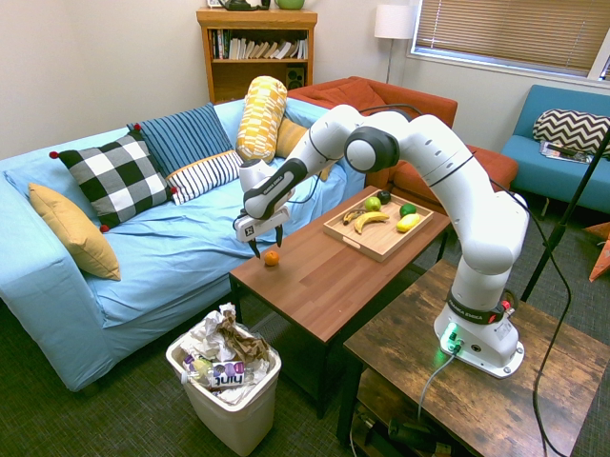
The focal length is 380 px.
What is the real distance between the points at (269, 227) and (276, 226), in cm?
3.8
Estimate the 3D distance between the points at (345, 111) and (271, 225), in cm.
53.0
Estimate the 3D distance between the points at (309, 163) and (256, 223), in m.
0.370
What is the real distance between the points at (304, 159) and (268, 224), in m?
0.381
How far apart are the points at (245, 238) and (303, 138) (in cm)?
43.0
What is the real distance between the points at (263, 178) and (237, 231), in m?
0.205
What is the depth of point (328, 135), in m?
0.895
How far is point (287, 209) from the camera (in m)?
1.296
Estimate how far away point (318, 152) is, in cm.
93.4
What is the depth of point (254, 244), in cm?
128.5
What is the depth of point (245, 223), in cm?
121.8
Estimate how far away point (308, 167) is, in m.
0.959
